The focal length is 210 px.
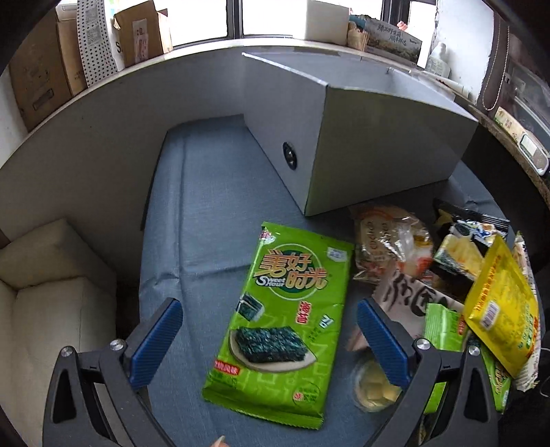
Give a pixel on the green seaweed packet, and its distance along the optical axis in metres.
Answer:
(285,323), 0.138 metres

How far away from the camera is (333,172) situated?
154 mm

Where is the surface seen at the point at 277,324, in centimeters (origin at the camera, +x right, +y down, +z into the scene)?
(0.4, 6.0, 13.8)

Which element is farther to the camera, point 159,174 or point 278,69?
point 159,174

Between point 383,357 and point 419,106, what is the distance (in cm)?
17.3

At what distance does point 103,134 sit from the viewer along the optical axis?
0.865ft

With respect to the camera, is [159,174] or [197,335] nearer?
[197,335]

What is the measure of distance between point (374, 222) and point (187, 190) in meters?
0.20

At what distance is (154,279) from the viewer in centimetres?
16.1

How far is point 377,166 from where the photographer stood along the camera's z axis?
0.519 feet

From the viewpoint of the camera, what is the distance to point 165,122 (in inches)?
11.82

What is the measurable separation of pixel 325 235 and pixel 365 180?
0.06 m

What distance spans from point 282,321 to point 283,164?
0.15 meters

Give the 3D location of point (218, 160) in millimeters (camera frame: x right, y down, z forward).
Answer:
(-66, -98, 249)

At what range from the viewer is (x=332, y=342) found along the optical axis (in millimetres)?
129

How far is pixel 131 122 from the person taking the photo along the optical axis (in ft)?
0.89

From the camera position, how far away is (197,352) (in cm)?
12.9

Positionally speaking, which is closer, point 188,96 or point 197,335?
point 197,335
